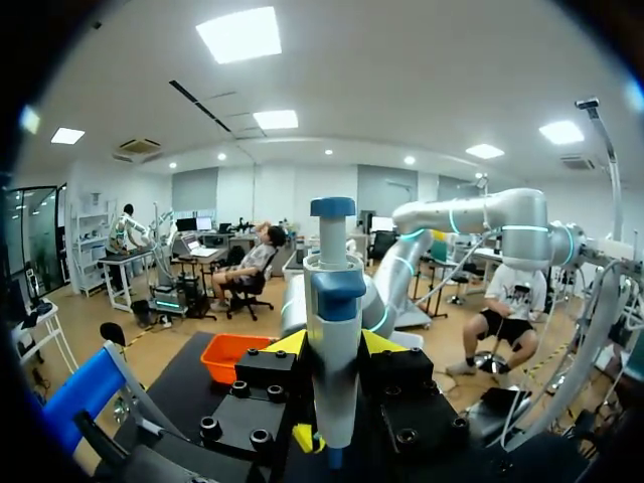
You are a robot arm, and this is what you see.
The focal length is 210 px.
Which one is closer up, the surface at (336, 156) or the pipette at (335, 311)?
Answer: the pipette at (335, 311)
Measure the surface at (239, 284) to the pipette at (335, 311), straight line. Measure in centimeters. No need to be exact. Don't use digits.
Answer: two hundred forty-five centimetres
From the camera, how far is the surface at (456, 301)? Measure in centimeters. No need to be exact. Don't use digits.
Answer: two hundred ninety-four centimetres
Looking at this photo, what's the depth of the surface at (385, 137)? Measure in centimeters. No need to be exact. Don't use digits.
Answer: three hundred thirty-seven centimetres
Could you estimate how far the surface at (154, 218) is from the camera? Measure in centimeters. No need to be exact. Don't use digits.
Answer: four hundred eight centimetres
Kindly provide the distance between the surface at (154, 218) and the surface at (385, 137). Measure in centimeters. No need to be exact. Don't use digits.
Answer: five hundred seventy-seven centimetres
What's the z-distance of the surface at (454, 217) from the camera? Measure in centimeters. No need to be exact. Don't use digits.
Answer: fifty centimetres
